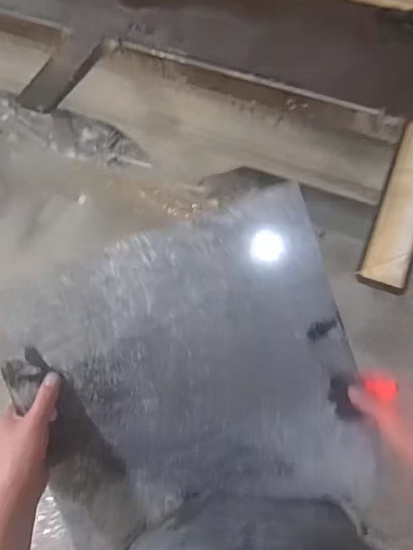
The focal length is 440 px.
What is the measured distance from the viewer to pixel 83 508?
0.56 metres

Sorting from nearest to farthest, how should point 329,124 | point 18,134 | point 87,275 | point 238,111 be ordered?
point 87,275 < point 329,124 < point 238,111 < point 18,134

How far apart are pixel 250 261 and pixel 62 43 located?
3.245 feet

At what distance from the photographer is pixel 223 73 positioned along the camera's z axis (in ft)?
3.74

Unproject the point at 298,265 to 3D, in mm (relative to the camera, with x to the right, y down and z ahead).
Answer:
(116, -12, 545)

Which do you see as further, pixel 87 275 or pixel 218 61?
pixel 218 61

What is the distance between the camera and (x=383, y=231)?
32.56 inches

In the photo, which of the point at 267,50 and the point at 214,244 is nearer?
the point at 214,244

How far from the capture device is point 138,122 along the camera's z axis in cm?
147.5

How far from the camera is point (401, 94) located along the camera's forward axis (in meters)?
1.06

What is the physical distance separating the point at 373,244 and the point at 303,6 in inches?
30.00

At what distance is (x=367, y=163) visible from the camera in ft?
3.99

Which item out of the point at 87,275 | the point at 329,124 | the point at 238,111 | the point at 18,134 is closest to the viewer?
the point at 87,275

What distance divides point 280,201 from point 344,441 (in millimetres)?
327

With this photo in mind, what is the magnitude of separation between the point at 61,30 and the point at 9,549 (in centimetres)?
120.4

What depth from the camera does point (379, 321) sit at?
1578mm

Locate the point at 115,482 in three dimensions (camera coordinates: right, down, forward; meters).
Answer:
(-0.114, 0.261, 0.559)

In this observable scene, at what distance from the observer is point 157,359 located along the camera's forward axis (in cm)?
54.9

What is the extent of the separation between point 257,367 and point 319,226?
114.4 cm

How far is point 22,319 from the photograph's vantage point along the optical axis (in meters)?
0.53

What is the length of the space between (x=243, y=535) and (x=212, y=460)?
20.4 cm

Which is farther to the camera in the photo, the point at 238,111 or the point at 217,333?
the point at 238,111

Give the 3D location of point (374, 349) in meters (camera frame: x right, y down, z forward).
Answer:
(0.619, 0.272, 1.580)
